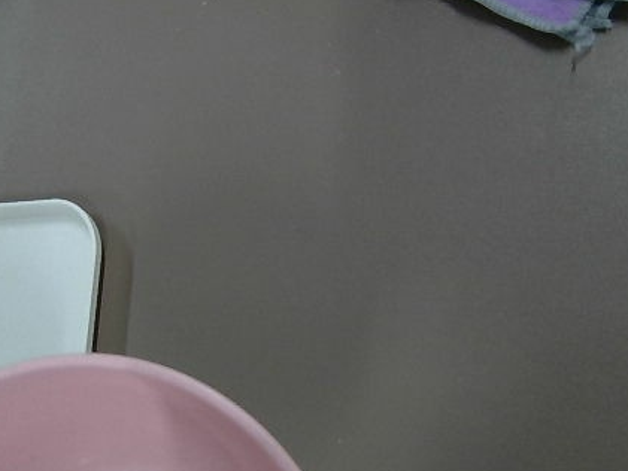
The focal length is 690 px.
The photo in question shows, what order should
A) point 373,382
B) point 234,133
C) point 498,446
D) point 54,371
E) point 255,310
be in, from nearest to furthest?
point 54,371
point 498,446
point 373,382
point 255,310
point 234,133

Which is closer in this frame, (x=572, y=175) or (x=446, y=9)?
(x=572, y=175)

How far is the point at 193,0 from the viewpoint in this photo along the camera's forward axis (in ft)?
1.398

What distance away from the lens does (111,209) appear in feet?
1.353

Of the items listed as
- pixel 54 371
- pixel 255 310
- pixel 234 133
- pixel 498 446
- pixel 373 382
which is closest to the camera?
pixel 54 371

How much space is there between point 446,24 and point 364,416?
0.671 ft

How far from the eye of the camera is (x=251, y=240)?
0.375 m

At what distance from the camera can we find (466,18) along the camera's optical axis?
0.363 meters

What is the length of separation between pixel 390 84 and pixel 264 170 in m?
0.081

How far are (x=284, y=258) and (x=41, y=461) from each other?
191 mm

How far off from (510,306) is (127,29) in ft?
0.951

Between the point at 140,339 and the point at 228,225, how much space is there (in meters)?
0.082

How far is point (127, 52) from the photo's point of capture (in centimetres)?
43.5

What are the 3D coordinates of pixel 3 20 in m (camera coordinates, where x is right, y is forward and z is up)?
(-0.215, 0.480, 0.149)

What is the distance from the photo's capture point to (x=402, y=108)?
0.363m

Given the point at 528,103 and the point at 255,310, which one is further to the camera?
the point at 255,310

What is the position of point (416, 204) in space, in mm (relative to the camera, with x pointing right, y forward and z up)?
(51, 348, 15)

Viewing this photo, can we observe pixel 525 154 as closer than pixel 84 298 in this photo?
Yes

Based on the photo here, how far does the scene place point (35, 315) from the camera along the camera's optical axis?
41.3 centimetres

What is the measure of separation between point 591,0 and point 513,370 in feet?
0.584

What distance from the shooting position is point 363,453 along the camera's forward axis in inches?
12.89

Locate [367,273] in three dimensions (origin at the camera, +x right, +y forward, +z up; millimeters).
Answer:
(27, 348, -19)

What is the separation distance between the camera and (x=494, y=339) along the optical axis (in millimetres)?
320
